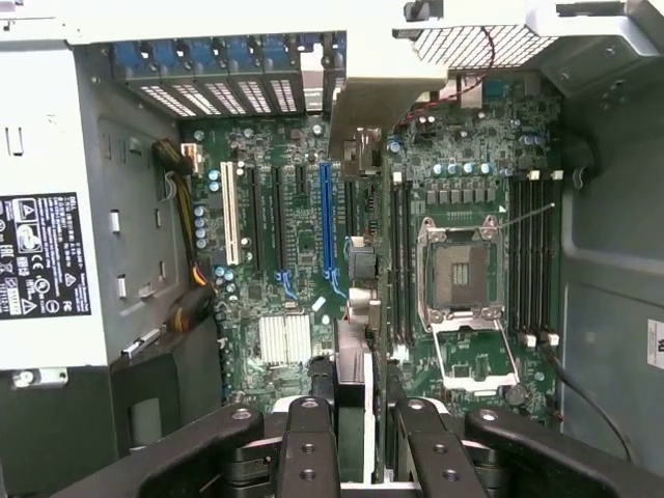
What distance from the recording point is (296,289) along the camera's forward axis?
14.10 inches

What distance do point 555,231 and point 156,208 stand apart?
13.02 inches

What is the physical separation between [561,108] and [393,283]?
0.208 metres

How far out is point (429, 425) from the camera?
98 millimetres

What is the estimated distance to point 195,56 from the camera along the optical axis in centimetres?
22.6

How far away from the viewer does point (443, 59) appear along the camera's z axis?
27.9cm

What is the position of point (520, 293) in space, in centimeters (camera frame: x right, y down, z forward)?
(16.8, 3.5, 36.2)

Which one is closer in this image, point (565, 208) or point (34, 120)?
point (34, 120)

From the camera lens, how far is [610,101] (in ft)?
0.943

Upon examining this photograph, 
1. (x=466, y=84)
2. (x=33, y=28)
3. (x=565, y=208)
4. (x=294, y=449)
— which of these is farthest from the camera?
(x=565, y=208)

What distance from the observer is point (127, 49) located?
21.9cm

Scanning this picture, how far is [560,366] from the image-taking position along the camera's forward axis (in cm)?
34.7

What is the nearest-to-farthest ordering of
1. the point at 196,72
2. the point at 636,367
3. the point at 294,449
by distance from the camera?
1. the point at 294,449
2. the point at 196,72
3. the point at 636,367

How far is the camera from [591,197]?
0.320 m

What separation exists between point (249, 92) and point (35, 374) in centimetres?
20.9

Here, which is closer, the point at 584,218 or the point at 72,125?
the point at 72,125

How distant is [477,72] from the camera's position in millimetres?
311

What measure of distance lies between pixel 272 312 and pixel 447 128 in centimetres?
21.9

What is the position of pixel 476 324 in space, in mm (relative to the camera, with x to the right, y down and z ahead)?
(127, 61, 354)

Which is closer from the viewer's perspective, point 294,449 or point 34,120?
point 294,449

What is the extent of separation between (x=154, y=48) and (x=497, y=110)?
0.270 metres

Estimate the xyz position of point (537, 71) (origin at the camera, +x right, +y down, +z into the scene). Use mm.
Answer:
(157, -139, 307)

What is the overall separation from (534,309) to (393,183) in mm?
171
